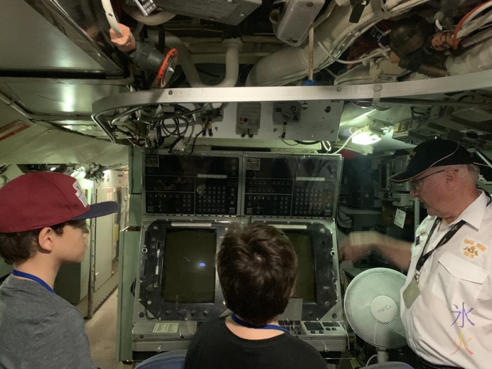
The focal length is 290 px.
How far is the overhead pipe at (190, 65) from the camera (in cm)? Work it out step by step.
Endpoints: (165, 43), (241, 43)
Actual span ≈ 38.5 cm
Apparent span = 241 − 165 = 76 px
Distance from the camera = focal length × actual span ÷ apparent span = 290 × 38.5 ÷ 76 = 146.9 cm
